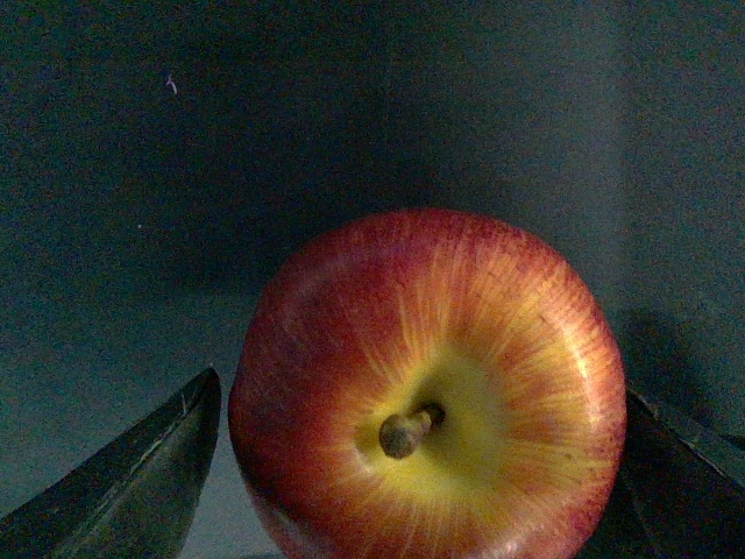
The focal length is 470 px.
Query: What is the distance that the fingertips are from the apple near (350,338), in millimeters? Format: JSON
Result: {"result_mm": 36}
